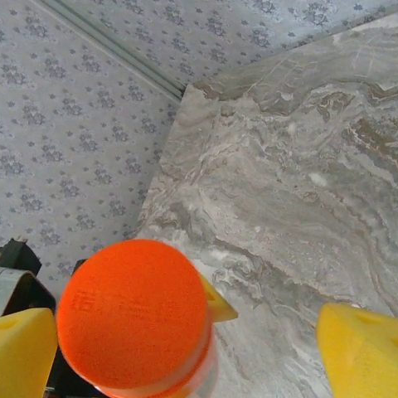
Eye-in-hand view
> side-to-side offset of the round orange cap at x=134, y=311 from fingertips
left: 0.6 in
